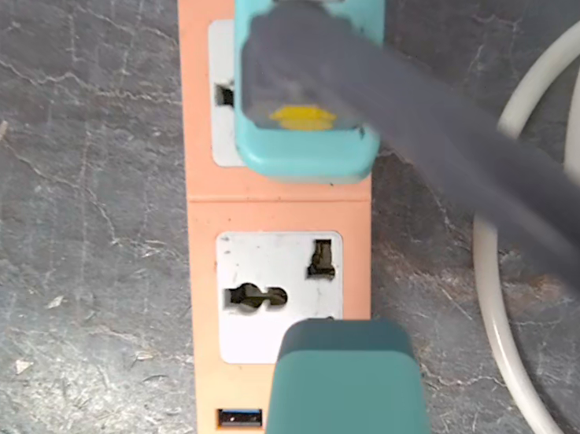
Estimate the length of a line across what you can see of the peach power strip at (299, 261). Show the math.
True span ~ 4.8 cm
Opposite edges: (190, 266), (369, 258)
Apparent span = sqrt((369 - 190)**2 + (266 - 258)**2) = 179 px
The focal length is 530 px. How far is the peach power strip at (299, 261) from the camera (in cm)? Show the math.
Depth = focal length * true span / apparent span = 530 * 4.8 / 179 = 14.2 cm
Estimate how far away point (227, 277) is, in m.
0.142
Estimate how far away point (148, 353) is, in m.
0.178
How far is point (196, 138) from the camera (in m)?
0.137
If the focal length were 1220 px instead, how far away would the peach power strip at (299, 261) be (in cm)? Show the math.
Depth = focal length * true span / apparent span = 1220 * 4.8 / 179 = 32.7 cm
